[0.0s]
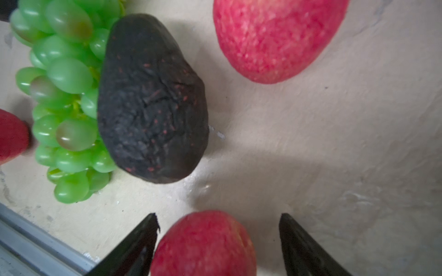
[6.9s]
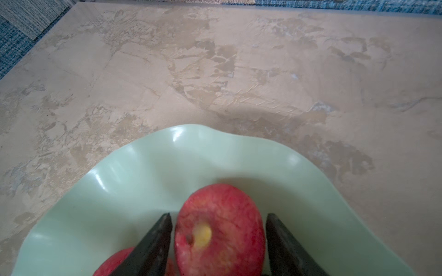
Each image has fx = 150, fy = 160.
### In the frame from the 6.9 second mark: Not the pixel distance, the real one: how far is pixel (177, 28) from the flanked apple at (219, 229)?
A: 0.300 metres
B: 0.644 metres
A

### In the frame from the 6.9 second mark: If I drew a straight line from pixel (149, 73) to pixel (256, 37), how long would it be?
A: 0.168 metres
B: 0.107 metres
A

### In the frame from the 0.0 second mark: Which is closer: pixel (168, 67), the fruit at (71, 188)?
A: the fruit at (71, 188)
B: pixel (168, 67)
B

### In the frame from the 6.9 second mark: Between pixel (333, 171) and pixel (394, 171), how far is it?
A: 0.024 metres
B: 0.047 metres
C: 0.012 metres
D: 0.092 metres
B

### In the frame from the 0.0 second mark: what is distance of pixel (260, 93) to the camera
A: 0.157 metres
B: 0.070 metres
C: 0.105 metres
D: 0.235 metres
C

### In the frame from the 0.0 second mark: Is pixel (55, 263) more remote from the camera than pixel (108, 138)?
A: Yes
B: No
A

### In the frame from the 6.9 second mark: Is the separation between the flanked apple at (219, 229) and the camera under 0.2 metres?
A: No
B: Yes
B

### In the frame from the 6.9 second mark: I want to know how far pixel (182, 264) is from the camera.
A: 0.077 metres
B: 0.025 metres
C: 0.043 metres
A

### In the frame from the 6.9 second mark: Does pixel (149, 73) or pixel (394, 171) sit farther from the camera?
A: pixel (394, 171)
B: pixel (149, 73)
B

